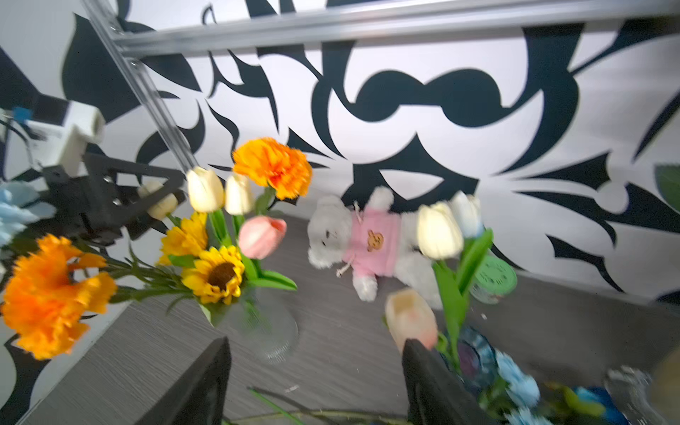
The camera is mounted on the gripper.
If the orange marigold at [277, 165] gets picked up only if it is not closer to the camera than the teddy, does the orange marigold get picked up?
no

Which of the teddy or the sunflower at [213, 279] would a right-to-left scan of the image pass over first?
the teddy

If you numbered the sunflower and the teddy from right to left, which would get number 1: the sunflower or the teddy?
the teddy

